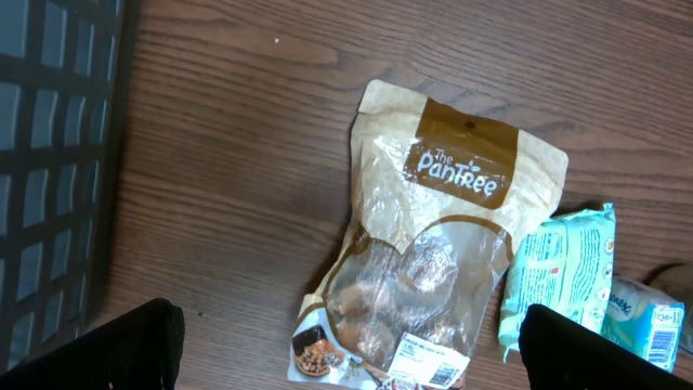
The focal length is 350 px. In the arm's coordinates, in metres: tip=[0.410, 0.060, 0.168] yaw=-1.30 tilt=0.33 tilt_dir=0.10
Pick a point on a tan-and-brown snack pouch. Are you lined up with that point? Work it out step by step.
Tan-and-brown snack pouch: pixel (458, 178)
Spot straight below the gripper: (332, 210)
Gap right in the picture ≈ 0.082 m
Gap up in the picture ≈ 0.028 m
Picture right, in the arm's axes = (cos(yaw), sin(yaw)) = (cos(-1.30), sin(-1.30)) = (0.267, -0.964)
Picture up, in the arm's axes = (-sin(yaw), cos(yaw)) = (0.964, 0.267)
Move = gap right * picture right + gap up * picture up = 0.082 * (0.267, -0.964) + 0.028 * (0.964, 0.267) = (0.049, -0.072) m
Goal = tip + move = (0.410, 0.060) + (0.049, -0.072) = (0.459, -0.012) m
Distance to move = sqrt(0.049^2 + (-0.072)^2) = 0.087 m
Lined up (within 0.02 m)? 0.087 >= 0.02, so no
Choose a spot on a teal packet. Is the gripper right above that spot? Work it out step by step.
Teal packet: pixel (561, 265)
Spot straight below the gripper: (332, 210)
Gap right in the picture ≈ 0.166 m
Gap up in the picture ≈ -0.036 m
Picture right, in the arm's axes = (cos(yaw), sin(yaw)) = (cos(-1.30), sin(-1.30)) = (0.267, -0.964)
Picture up, in the arm's axes = (-sin(yaw), cos(yaw)) = (0.964, 0.267)
Move = gap right * picture right + gap up * picture up = 0.166 * (0.267, -0.964) + (-0.036) * (0.964, 0.267) = (0.010, -0.170) m
Goal = tip + move = (0.410, 0.060) + (0.010, -0.170) = (0.420, -0.110) m
Distance to move = sqrt(0.010^2 + (-0.170)^2) = 0.170 m
Lined up (within 0.02 m)? 0.170 >= 0.02, so no
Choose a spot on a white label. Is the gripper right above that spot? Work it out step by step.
White label: pixel (427, 364)
Spot straight below the gripper: (332, 210)
Gap right in the picture ≈ 0.066 m
Gap up in the picture ≈ -0.105 m
Picture right, in the arm's axes = (cos(yaw), sin(yaw)) = (cos(-1.30), sin(-1.30)) = (0.267, -0.964)
Picture up, in the arm's axes = (-sin(yaw), cos(yaw)) = (0.964, 0.267)
Move = gap right * picture right + gap up * picture up = 0.066 * (0.267, -0.964) + (-0.105) * (0.964, 0.267) = (-0.084, -0.092) m
Goal = tip + move = (0.410, 0.060) + (-0.084, -0.092) = (0.326, -0.032) m
Distance to move = sqrt((-0.084)^2 + (-0.092)^2) = 0.125 m
Lined up (within 0.02 m)? 0.125 >= 0.02, so no
